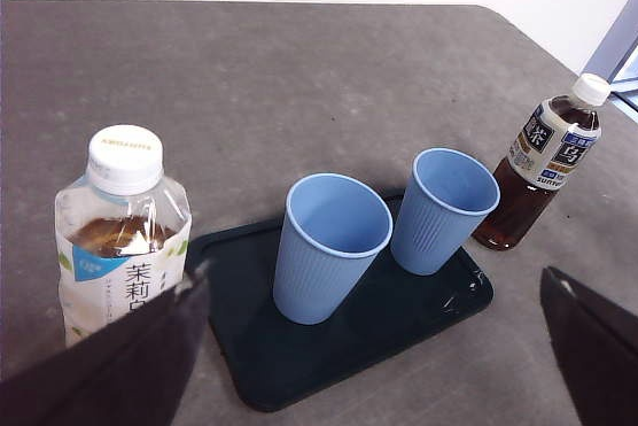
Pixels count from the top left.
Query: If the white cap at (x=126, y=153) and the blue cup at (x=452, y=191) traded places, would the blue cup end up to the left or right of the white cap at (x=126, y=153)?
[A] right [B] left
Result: [B] left
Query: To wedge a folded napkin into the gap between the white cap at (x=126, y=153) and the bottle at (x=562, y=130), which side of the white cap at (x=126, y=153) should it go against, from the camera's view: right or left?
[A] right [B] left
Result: [A] right
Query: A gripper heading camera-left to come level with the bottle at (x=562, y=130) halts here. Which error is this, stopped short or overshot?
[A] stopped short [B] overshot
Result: [B] overshot
